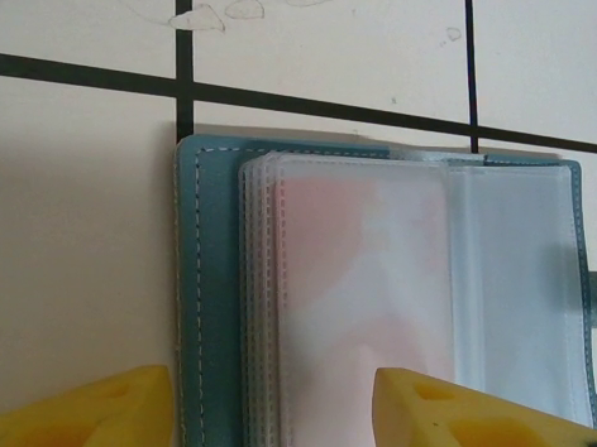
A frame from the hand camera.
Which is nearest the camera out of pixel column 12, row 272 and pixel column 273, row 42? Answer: pixel column 12, row 272
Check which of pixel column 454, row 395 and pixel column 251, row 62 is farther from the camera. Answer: pixel column 251, row 62
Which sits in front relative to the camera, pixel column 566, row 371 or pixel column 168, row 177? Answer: pixel column 168, row 177
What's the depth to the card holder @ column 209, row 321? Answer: 10.0 cm
